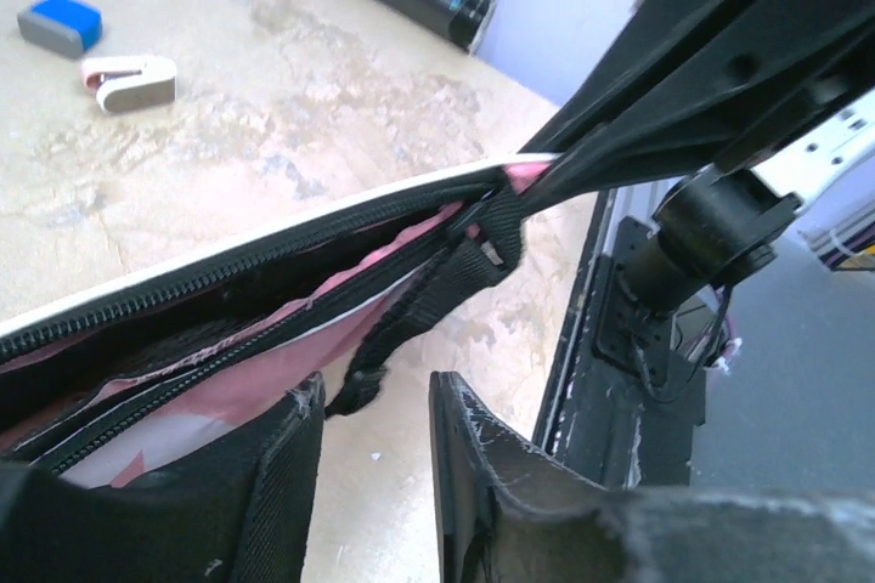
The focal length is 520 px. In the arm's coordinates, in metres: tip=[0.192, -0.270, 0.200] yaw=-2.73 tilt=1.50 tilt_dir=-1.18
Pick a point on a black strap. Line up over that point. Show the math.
Black strap: pixel (416, 304)
Going straight down, the gripper lands at: (298, 539)
Gap right in the image ≈ 0.004 m
Gap up in the image ≈ 0.018 m
Image right, in the arm's axes = (cos(yaw), sin(yaw)) = (cos(-2.73), sin(-2.73)) = (-0.916, -0.400)
Image up, in the arm's axes = (-sin(yaw), cos(yaw)) = (0.400, -0.916)
Move = gap right × image right + gap up × image up = 0.004 × (-0.916, -0.400) + 0.018 × (0.400, -0.916) = (0.004, -0.018) m
Target = tip + move = (0.192, -0.270) + (0.004, -0.018) = (0.196, -0.288) m
Length of the move = √(0.004² + (-0.018)²) = 0.018 m
Lined up before the move (within 0.02 m)? 0.018 < 0.02, so yes
